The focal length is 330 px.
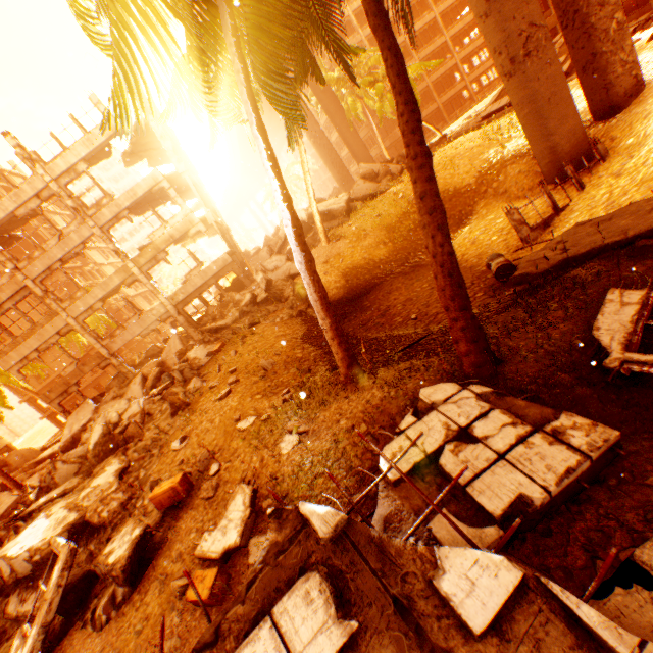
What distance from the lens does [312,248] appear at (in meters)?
20.1

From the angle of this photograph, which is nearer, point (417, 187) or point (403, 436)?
point (403, 436)

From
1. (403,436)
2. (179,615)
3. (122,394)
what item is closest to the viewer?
(403,436)

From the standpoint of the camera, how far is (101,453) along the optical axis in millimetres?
10273

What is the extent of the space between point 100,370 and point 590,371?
50563mm

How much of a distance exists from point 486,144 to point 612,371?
1812 cm

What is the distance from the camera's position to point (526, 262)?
25.5ft

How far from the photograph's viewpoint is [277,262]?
18.5m

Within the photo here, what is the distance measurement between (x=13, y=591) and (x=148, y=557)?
4829mm

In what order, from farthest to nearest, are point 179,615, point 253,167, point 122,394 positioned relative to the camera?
point 253,167 → point 122,394 → point 179,615

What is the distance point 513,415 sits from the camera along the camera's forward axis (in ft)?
12.8

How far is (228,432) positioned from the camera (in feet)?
25.5

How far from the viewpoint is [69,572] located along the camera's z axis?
20.0 ft

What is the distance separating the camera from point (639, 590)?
2617 millimetres

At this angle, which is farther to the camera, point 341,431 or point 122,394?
point 122,394

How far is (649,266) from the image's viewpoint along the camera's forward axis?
5551 mm

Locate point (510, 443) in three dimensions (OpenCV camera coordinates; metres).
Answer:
(2.05, 1.30, 3.63)

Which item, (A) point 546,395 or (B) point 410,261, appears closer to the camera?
(A) point 546,395

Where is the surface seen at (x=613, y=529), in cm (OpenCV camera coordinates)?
(267, 188, 304)

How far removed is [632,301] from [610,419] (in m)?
1.87

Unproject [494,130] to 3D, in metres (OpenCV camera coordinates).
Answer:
(10.11, -11.83, 19.67)

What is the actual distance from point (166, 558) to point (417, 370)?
5.64 m

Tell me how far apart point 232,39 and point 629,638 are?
9.45 metres
